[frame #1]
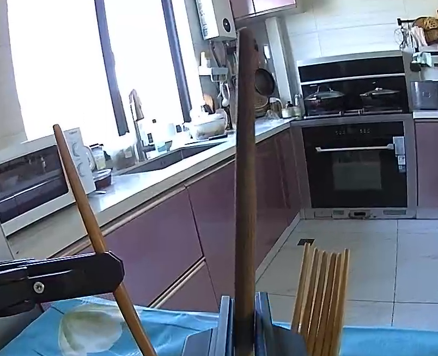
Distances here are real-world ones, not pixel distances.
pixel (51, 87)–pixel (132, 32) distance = 0.81 m.
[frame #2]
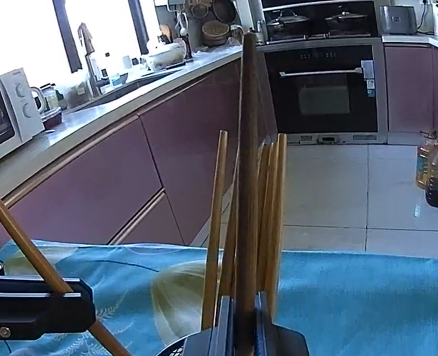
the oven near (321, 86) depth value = 2.20 m.
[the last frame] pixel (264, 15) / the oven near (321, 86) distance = 0.81 m.
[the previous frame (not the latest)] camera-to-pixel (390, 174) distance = 2.16 m.
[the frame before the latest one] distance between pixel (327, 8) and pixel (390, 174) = 1.52 m.
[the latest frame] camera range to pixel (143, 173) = 1.19 m.
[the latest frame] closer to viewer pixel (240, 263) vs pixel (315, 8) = Pixel (240, 263).
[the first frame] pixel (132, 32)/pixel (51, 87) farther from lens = Pixel (132, 32).
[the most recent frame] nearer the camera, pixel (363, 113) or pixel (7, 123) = Pixel (7, 123).
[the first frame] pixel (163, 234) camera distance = 1.14 m.
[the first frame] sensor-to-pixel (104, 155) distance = 1.58 m.
